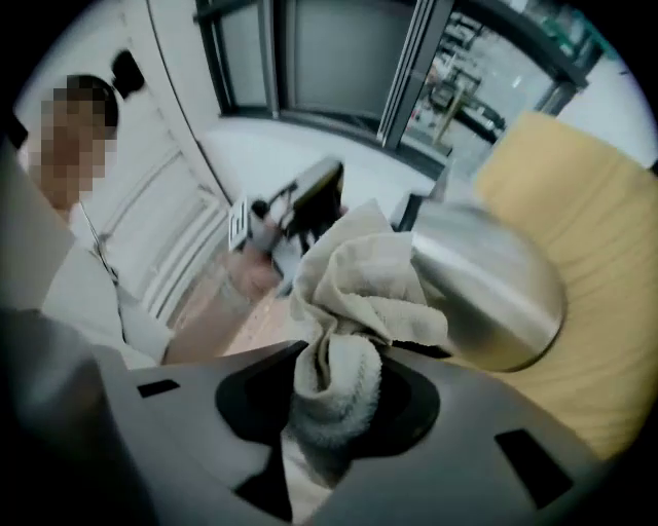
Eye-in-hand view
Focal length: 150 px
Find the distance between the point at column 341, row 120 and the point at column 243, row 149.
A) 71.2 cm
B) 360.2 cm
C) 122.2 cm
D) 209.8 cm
A
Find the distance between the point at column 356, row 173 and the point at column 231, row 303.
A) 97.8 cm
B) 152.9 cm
B
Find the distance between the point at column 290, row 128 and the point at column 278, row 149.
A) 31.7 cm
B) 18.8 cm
B
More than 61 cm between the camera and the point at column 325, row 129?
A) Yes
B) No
A
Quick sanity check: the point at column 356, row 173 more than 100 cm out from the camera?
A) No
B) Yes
A
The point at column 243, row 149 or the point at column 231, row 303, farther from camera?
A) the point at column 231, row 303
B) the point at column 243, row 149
A
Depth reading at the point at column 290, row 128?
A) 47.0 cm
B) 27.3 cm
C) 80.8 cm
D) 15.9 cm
C
